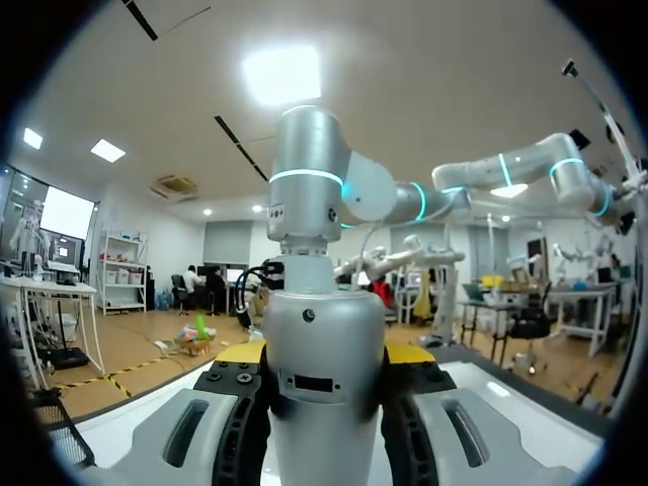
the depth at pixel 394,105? Approx. 5.8 ft.
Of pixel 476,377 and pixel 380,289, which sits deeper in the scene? Pixel 380,289.
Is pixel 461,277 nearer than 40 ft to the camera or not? Yes.
